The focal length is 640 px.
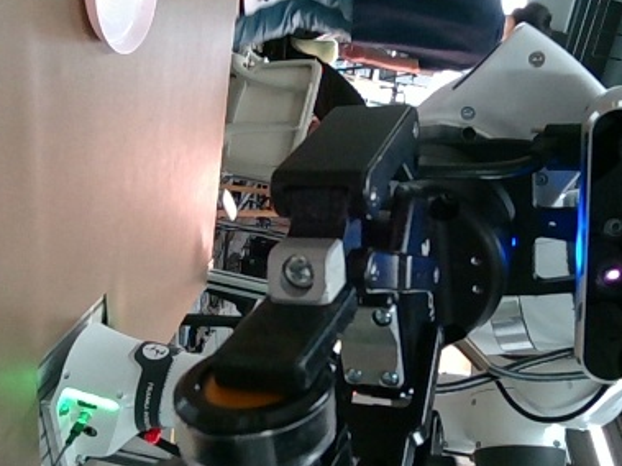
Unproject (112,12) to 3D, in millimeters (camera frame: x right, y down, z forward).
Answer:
(-259, -289, 852)

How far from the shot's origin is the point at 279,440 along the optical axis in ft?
0.478

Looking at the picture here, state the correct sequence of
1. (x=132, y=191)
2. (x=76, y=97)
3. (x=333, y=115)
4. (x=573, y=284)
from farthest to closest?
(x=132, y=191) → (x=76, y=97) → (x=573, y=284) → (x=333, y=115)

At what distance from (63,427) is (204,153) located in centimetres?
67.8

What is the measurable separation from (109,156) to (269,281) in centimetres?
82.6

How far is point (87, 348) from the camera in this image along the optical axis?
0.950 metres

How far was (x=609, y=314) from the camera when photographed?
24.5 centimetres

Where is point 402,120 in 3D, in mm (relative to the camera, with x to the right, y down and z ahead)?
(34, -41, 230)

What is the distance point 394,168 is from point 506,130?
0.283ft

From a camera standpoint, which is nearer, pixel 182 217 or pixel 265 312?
pixel 265 312

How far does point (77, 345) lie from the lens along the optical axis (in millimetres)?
952

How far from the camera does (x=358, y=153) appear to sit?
20.4 cm

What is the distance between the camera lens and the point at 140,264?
3.840 feet

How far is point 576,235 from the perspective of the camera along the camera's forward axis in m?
0.251

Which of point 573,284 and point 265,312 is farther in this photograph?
point 573,284

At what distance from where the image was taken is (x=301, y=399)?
151 millimetres

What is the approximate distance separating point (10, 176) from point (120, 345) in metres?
0.344

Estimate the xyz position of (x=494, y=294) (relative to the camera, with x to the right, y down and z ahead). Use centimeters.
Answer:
(7.5, 2.5, 25.5)

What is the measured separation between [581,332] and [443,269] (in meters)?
0.062

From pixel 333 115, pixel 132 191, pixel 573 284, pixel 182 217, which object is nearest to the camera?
pixel 333 115

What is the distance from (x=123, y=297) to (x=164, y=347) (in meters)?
0.176

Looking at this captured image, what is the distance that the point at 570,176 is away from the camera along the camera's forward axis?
25.6 cm

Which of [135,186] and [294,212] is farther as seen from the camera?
[135,186]
